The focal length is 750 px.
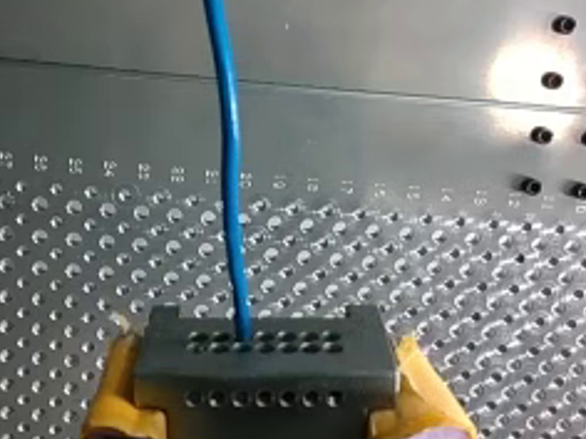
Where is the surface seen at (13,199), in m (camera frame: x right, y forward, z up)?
(-0.165, 0.436, 0.012)

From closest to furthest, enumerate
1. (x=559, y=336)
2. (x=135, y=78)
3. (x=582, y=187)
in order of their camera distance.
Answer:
(x=135, y=78) → (x=582, y=187) → (x=559, y=336)

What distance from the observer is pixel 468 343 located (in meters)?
0.476

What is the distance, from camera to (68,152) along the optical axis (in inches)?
16.92

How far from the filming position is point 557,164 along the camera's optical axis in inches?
17.68

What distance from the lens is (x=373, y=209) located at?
449mm

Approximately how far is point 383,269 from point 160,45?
186 mm

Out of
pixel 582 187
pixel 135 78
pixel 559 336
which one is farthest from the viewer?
pixel 559 336

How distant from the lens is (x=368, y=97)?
43.2cm

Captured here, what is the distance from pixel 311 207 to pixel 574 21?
175 millimetres

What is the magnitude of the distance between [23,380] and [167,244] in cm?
13.1

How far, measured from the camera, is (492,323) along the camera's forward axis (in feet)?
1.553

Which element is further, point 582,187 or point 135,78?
point 582,187

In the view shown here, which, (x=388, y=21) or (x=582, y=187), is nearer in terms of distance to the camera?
(x=388, y=21)

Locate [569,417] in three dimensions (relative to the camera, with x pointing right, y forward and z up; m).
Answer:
(0.180, 0.494, -0.130)

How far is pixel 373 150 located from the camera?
44.0 cm

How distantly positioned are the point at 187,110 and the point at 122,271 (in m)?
0.106

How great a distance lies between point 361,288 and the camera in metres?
0.463

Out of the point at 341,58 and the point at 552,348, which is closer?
the point at 341,58

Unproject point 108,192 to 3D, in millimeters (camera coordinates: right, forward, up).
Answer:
(-109, 437, 16)

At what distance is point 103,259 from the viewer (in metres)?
0.447

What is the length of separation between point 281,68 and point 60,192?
0.148 m

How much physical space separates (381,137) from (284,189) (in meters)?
0.063
